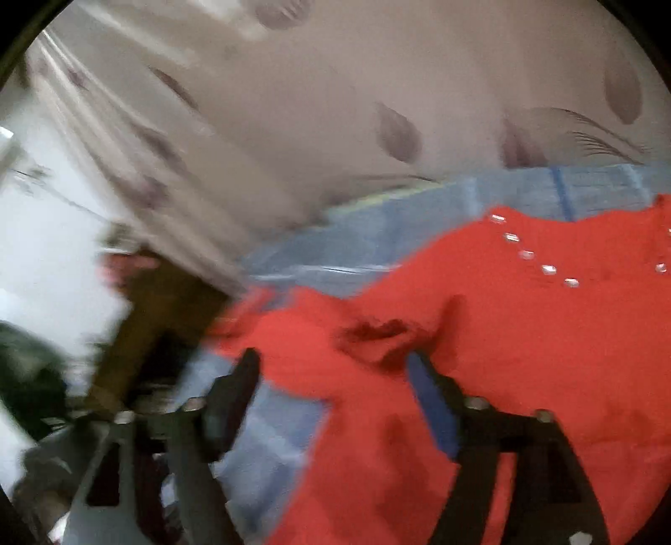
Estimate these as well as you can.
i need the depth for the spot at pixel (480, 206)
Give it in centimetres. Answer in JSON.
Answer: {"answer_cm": 23.0}
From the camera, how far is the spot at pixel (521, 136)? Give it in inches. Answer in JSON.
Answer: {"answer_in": 7.2}
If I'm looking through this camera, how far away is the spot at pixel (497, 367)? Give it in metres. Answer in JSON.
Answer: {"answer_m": 0.132}
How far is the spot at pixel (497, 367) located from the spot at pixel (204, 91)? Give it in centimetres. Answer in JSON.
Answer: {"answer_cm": 46.9}
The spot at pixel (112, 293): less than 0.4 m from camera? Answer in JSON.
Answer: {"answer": false}
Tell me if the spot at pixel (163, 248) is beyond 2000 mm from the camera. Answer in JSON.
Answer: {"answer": false}
